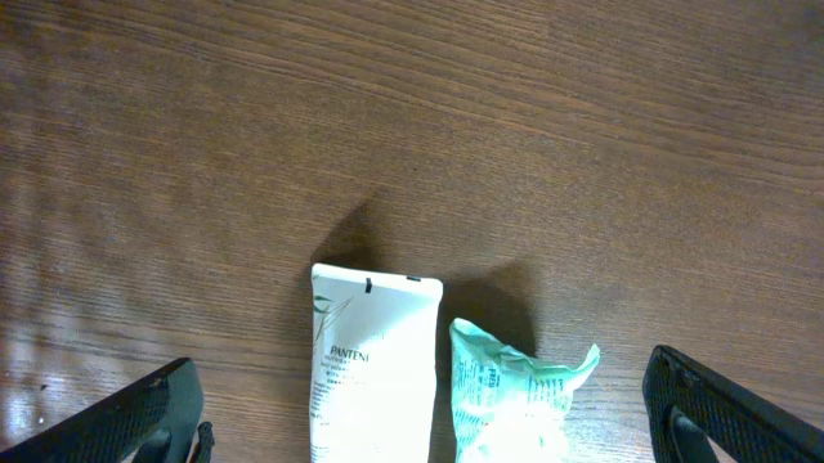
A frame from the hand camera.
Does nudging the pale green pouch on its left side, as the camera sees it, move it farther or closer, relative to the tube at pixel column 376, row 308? farther
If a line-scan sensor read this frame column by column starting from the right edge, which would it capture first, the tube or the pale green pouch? the pale green pouch
